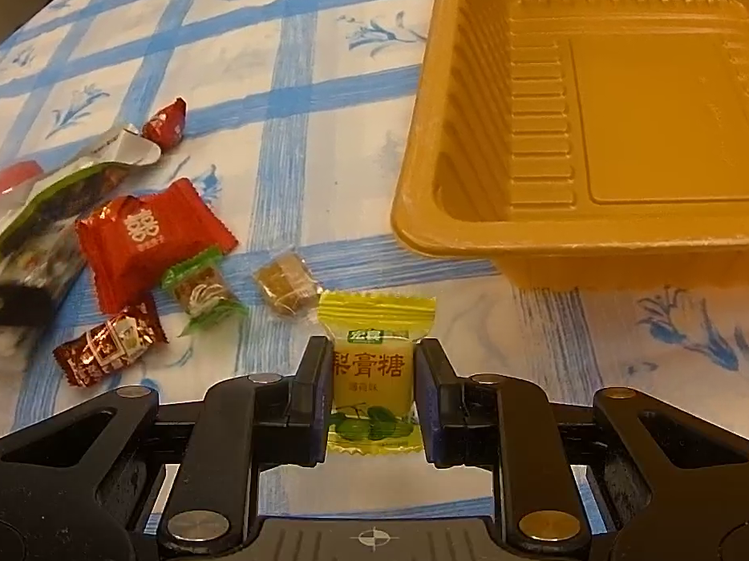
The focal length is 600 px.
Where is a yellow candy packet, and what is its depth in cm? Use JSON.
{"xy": [375, 369], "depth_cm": 13.6}
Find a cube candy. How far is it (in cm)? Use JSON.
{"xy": [283, 284], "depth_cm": 23.5}
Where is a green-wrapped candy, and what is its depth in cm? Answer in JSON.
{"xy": [203, 292], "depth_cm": 23.7}
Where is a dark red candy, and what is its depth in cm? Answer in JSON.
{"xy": [111, 345], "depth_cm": 22.9}
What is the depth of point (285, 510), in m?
0.18
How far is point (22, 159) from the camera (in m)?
0.37
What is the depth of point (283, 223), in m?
0.27
